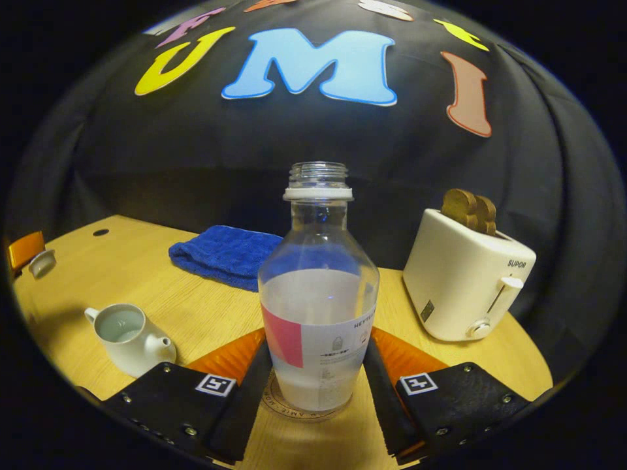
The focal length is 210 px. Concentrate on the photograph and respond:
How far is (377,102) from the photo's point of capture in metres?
0.294

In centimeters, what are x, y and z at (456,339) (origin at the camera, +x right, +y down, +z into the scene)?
(18.1, 14.9, 18.4)

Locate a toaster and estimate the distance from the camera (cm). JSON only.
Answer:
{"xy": [465, 280], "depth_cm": 17.3}

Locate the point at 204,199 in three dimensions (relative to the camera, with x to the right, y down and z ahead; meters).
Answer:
(-0.240, -0.090, 0.408)

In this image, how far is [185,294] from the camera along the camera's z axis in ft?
0.805

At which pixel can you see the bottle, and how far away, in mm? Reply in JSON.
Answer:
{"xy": [318, 286], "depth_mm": 80}

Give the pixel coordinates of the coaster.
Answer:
(298,415)

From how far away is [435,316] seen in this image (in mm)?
204

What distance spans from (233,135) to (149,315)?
377mm

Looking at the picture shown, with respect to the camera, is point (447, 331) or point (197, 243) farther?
point (197, 243)

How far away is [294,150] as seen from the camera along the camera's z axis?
34.6 cm

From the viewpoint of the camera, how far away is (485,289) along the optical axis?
15.7 cm

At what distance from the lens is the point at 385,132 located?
0.317m

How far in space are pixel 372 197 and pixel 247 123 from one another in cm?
29.2

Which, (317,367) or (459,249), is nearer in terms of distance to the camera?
(317,367)

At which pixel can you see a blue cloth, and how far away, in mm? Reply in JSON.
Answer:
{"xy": [224, 254], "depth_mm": 316}

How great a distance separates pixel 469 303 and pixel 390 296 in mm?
154

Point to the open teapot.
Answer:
(128, 335)

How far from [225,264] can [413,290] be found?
0.298 meters

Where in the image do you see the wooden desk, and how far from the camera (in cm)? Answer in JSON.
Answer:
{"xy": [191, 313], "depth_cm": 21.1}

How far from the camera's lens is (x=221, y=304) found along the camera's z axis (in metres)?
0.242

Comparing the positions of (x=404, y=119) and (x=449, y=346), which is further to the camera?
(x=404, y=119)

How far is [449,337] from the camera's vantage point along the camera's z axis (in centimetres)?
18.7
